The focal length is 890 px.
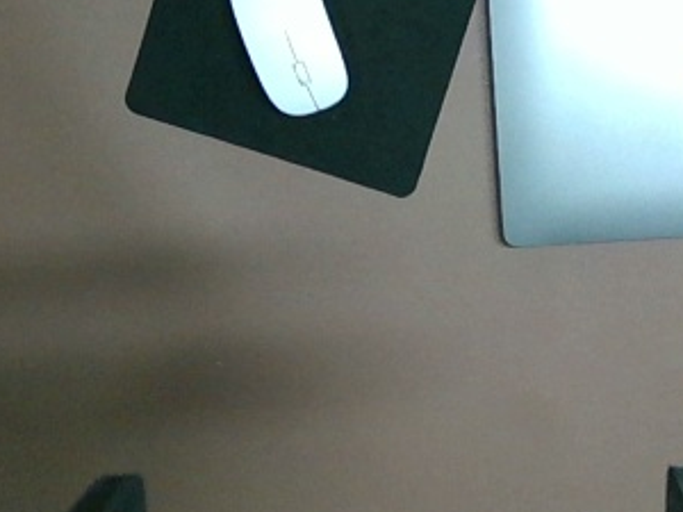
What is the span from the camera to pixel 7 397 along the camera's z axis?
681mm

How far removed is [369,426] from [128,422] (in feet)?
0.566

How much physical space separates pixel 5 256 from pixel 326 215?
0.750ft

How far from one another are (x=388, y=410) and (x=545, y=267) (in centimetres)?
15.1

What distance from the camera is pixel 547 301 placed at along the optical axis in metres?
0.609

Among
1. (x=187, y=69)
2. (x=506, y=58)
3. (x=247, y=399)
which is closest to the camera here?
(x=506, y=58)

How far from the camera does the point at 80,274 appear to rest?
2.145 feet

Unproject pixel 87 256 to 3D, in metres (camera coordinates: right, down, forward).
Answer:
(-0.175, -0.002, 0.650)

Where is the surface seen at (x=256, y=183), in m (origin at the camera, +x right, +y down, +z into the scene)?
(-0.058, -0.051, 0.622)

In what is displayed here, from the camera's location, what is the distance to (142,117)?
0.623m

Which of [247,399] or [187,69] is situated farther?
[247,399]

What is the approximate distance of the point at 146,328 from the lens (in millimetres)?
655

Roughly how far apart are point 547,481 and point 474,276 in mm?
159

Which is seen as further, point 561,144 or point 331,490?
point 331,490

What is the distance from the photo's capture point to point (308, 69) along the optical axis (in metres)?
0.578

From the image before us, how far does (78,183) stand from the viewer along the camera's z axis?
0.640 m

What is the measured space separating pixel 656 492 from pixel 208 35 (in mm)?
450

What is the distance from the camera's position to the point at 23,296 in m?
0.663

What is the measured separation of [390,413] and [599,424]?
0.488 ft

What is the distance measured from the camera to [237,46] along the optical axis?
60.2 cm

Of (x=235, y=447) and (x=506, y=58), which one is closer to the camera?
(x=506, y=58)

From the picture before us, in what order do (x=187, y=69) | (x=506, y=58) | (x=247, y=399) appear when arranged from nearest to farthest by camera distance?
1. (x=506, y=58)
2. (x=187, y=69)
3. (x=247, y=399)

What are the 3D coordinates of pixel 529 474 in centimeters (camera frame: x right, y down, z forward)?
(13.5, 15.5, 63.8)
